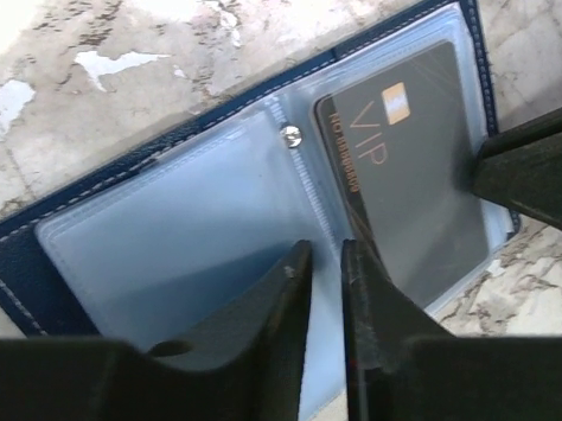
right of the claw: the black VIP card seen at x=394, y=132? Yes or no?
yes

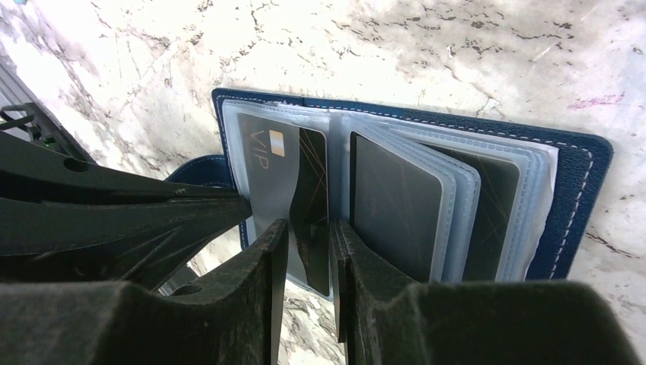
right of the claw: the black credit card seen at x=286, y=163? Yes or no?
no

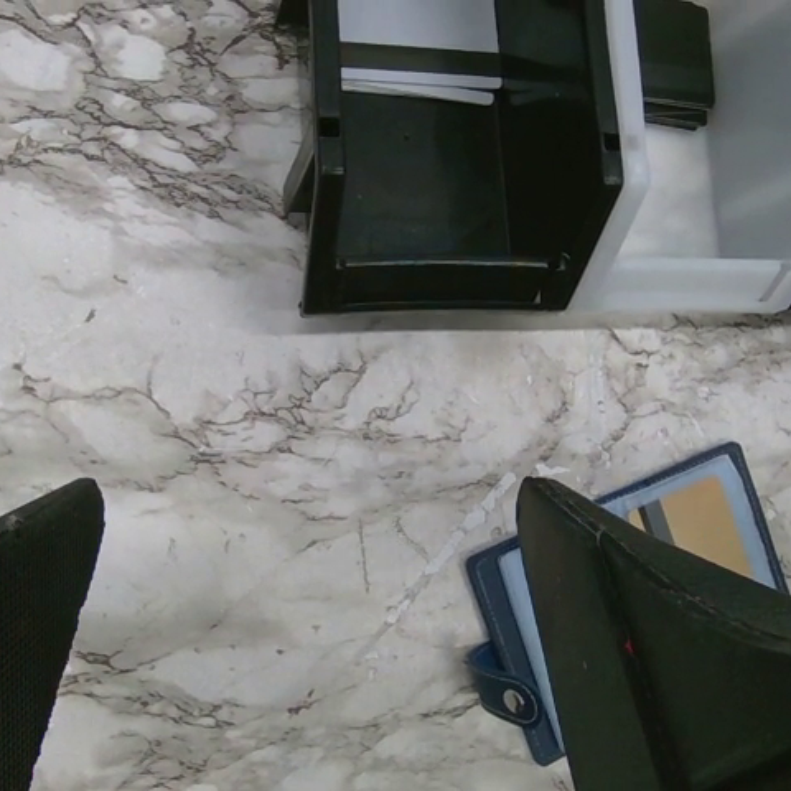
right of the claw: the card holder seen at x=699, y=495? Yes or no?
yes

